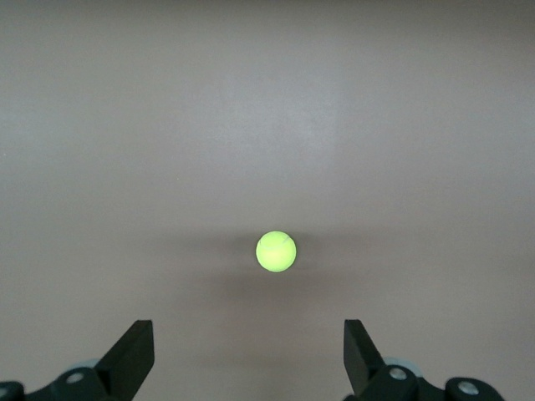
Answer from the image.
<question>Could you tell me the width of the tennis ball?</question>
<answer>around 6.3 centimetres</answer>
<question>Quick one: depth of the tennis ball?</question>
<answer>around 49.9 centimetres</answer>
